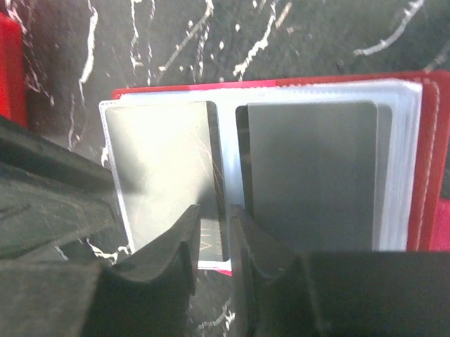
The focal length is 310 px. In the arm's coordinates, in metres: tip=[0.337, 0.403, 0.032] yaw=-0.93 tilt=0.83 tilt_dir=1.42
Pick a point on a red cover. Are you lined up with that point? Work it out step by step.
Red cover: at (438, 81)
Spot straight below the gripper: (214, 210)
Offset right in the picture ≈ 0.079 m
Offset up in the picture ≈ 0.062 m
Picture right, in the arm's axes = (cos(yaw), sin(yaw)) = (cos(-0.93), sin(-0.93)) = (0.598, -0.802)
Picture up, in the arm's axes = (-sin(yaw), cos(yaw)) = (0.802, 0.598)
Move = offset right × picture right + offset up × picture up = 0.079 × (0.598, -0.802) + 0.062 × (0.802, 0.598) = (0.097, -0.026) m
Target = tip + move = (0.337, 0.403) + (0.097, -0.026) = (0.434, 0.377) m
Length of the move = √(0.097² + (-0.026)²) = 0.100 m
Lined up (within 0.02 m)? 0.100 ≥ 0.02, so no
